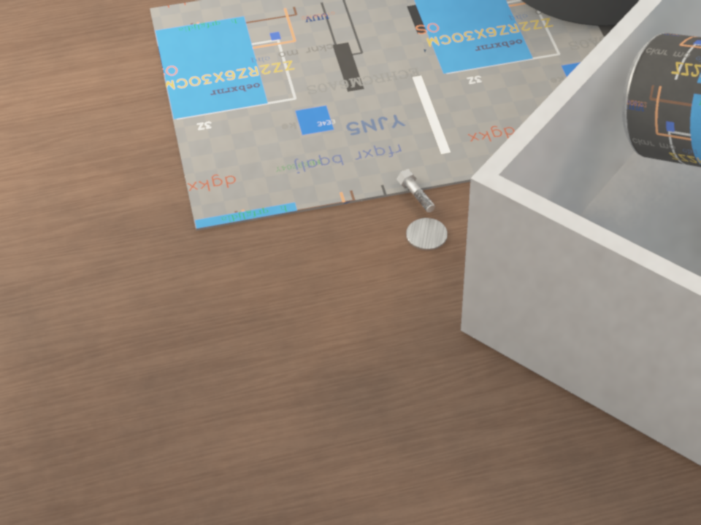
Give me the depth of the coin located at (426, 234).
It's about 32.3 inches away.
Give me the depth of the bolt located at (415, 189).
It's about 32.8 inches away.
Give me the depth of the point at (474, 251).
It's about 28.3 inches away.
Give me the depth of the point at (681, 160).
It's about 28.8 inches away.
Give me the depth of the point at (658, 210).
It's about 32.4 inches away.
Give me the depth of the point at (631, 120).
It's about 28.7 inches away.
Any idea how far the bolt located at (415, 189) is from the coin located at (426, 234)?
I'd say 1.2 inches.
